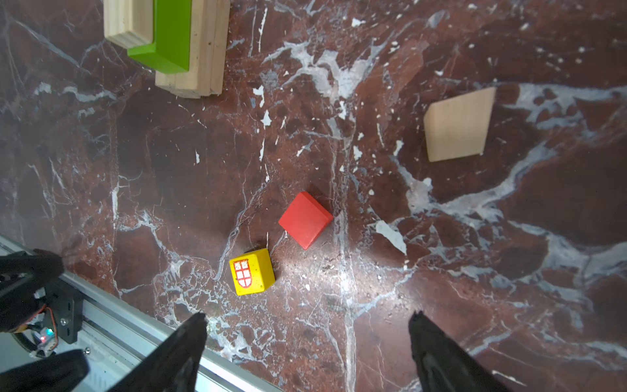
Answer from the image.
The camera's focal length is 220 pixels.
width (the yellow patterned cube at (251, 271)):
34mm
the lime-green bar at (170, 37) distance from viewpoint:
162mm
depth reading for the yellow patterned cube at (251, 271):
181mm
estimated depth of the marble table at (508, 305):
137mm
